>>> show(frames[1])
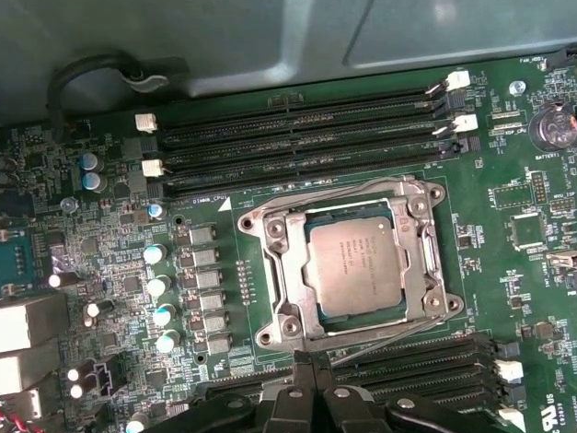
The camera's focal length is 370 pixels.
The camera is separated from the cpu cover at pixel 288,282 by 0.17m.
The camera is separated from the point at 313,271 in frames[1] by 0.17m.
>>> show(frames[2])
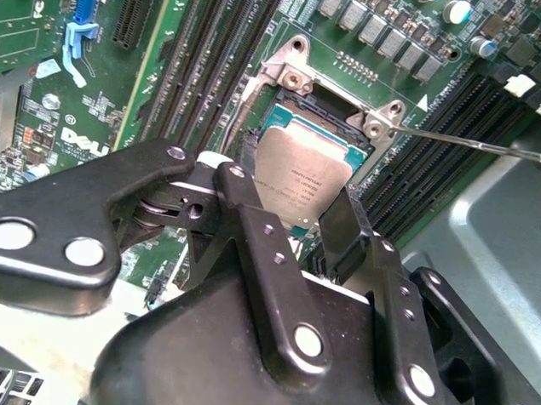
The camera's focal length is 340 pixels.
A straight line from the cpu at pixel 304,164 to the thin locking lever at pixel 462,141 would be 0.06m long.
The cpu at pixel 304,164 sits 0.15m from the camera.
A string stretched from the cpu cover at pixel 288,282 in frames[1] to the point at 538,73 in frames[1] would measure 0.17m.
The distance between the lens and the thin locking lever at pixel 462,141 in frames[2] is 0.12m.
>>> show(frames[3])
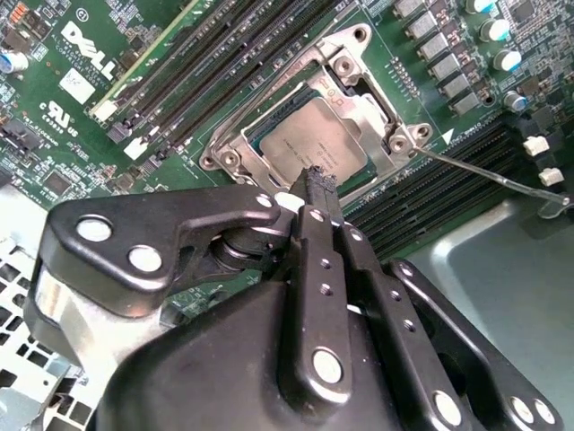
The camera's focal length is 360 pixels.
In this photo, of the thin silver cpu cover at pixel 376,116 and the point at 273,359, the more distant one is the thin silver cpu cover at pixel 376,116.
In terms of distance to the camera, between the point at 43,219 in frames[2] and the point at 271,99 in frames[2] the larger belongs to the point at 271,99 in frames[2].
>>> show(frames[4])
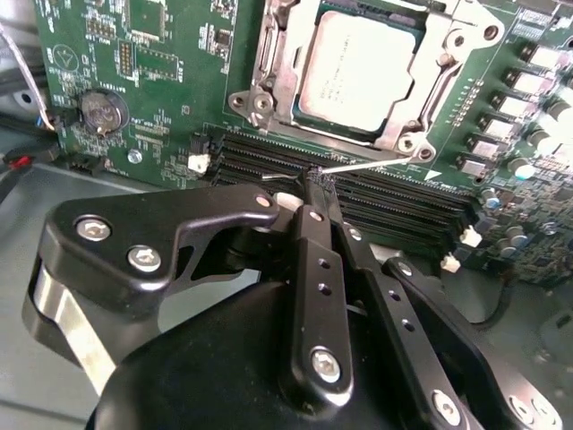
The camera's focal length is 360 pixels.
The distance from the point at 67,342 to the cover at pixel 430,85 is 0.15m.
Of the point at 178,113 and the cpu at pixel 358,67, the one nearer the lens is the cpu at pixel 358,67.
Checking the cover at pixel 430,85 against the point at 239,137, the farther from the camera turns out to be the point at 239,137.
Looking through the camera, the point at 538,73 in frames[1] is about 0.19m away.
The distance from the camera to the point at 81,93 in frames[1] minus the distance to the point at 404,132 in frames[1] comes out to -0.02m.
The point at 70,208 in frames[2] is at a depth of 0.07m.
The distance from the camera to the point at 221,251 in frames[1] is 0.17m.
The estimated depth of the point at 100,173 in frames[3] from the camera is 0.19m.
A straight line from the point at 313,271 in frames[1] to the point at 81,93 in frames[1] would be 0.13m long.
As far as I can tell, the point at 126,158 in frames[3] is 0.19m from the camera.
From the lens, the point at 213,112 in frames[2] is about 0.16m away.
